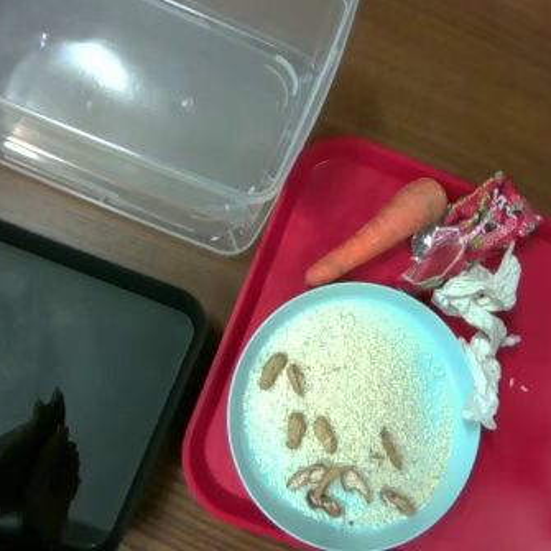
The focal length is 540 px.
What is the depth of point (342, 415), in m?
0.386
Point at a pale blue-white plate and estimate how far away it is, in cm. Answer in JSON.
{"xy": [293, 520], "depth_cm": 35.8}
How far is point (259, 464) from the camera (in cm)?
36.6
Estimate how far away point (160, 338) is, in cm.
38.0
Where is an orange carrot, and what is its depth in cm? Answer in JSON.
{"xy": [415, 208], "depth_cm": 41.2}
